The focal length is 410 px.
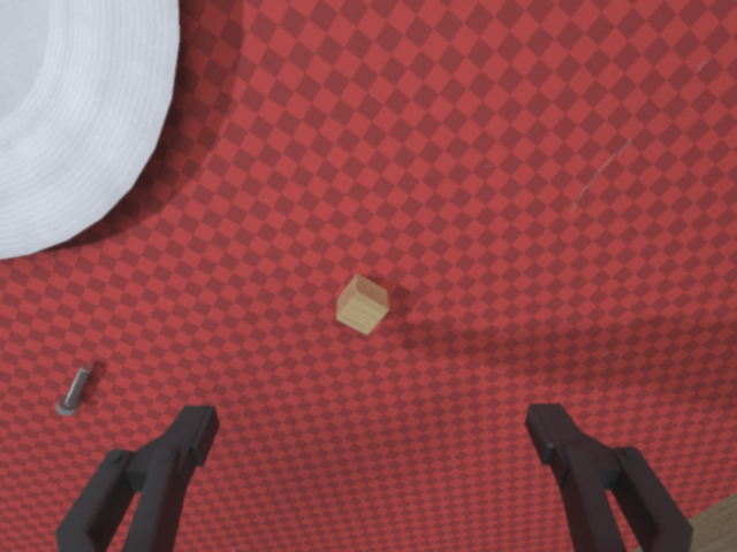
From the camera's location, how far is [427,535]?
0.327 m

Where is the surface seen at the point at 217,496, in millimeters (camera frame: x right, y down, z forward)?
(-108, 158, 294)

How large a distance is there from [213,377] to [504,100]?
8.22 inches

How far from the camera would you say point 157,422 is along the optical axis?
25.5 cm

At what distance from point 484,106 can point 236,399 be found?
20.8 centimetres

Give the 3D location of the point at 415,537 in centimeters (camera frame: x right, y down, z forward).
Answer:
(3.7, 21.0, 32.8)

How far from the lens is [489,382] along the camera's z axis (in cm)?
24.7

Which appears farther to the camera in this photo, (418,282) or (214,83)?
(418,282)

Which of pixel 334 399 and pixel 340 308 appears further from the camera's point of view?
pixel 334 399

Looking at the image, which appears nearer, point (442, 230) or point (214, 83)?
point (214, 83)

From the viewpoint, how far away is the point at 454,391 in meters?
0.250

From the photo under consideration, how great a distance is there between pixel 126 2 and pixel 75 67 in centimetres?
3.3

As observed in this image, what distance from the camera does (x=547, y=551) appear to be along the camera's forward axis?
1.132 ft

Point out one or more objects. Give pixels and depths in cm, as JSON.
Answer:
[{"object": "block", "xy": [362, 305], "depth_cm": 19.5}, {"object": "bolt", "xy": [74, 395], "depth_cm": 23.1}]

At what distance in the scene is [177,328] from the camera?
0.724 ft

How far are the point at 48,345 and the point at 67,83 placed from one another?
0.144 metres

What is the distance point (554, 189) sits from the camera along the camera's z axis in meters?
0.189

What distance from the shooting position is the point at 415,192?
0.187 meters
